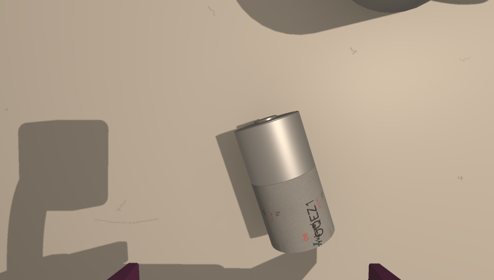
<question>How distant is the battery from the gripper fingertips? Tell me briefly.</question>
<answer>My estimate: 4.3 centimeters.</answer>
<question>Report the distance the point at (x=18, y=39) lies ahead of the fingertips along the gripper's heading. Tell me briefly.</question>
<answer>Still 3.9 centimeters.</answer>
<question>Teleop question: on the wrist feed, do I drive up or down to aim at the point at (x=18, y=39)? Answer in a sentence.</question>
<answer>It has to go up to point at the point at (x=18, y=39).</answer>
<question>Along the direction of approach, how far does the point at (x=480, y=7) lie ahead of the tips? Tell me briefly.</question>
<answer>3.5 centimeters more.</answer>
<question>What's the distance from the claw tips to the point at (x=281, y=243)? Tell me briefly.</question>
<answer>Close to 1.9 centimeters.</answer>
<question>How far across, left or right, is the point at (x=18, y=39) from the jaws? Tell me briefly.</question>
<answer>Just about 12.9 centimeters to the left.</answer>
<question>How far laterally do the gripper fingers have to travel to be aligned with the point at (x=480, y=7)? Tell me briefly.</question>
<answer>Something like 11.7 centimeters to the right.</answer>
